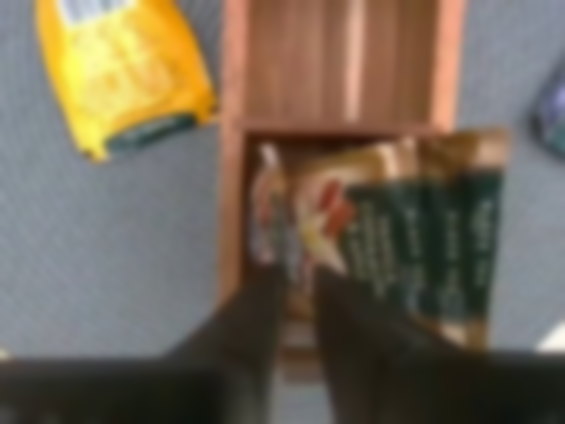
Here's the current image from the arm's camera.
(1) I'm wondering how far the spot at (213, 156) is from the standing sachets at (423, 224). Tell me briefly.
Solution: Estimated: 99 millimetres.
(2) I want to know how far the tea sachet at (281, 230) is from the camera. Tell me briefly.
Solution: The camera is 139 millimetres from the tea sachet at (281, 230).
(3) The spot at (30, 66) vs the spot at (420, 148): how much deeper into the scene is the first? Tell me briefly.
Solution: Roughly 46 millimetres.
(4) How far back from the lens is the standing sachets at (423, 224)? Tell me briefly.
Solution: Its depth is about 117 millimetres.
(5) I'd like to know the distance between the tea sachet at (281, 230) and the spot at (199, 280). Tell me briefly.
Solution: Around 64 millimetres, point to point.
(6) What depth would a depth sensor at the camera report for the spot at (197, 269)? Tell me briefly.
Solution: It's 181 millimetres away.
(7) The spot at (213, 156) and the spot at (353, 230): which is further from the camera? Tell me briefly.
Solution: The spot at (213, 156) sits farther back.
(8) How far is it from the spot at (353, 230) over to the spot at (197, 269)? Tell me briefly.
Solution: Close to 85 millimetres.
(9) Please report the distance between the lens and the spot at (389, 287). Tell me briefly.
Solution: 124 millimetres or so.
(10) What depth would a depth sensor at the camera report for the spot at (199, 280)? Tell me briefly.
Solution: Roughly 181 millimetres.
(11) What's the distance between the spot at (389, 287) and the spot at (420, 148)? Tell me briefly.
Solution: ~45 millimetres
